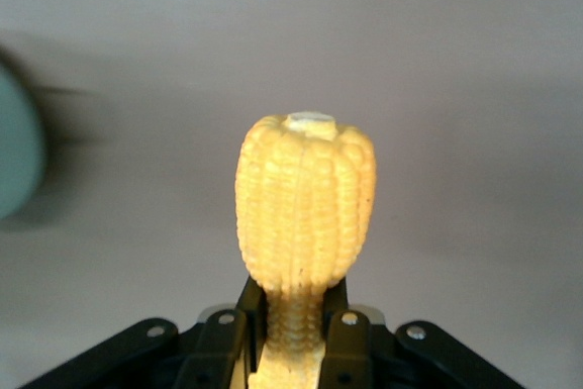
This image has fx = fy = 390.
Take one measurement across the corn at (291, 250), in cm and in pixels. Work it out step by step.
Physical size: about 4.2 cm
Edge pixels: (240, 250), (360, 250)
Size in the image = 360 - 240 = 120 px
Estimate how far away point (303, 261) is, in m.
0.13
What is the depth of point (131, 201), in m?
0.51
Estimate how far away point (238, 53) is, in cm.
42.4
